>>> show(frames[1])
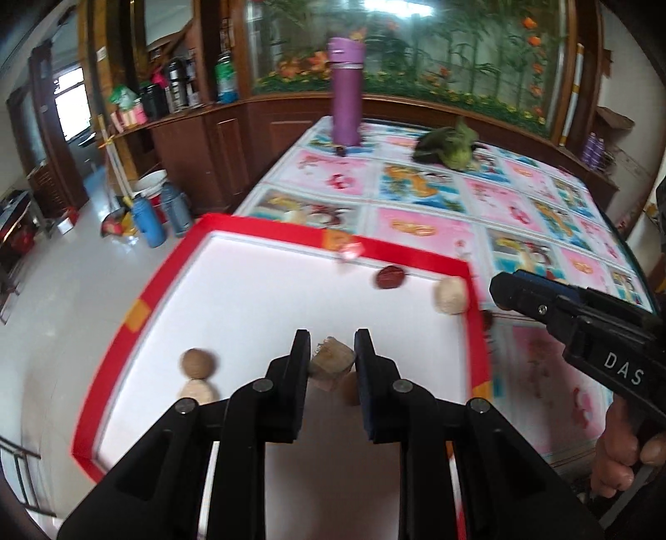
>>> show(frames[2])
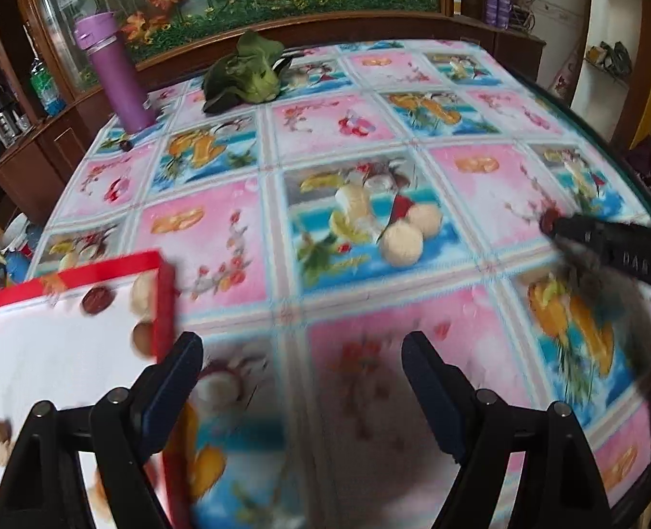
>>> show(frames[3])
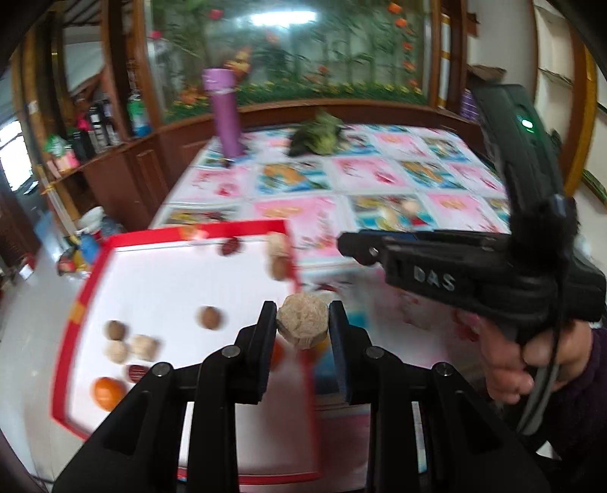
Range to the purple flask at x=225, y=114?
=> 17.0 inches
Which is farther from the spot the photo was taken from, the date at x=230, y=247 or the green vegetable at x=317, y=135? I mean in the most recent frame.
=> the green vegetable
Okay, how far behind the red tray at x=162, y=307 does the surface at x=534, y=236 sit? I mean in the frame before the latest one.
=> 1.4 inches
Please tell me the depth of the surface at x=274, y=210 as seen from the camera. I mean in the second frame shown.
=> 9.2 inches
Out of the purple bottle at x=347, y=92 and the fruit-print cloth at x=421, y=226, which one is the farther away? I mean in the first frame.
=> the purple bottle
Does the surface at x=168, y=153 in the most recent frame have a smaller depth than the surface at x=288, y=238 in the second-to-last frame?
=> no
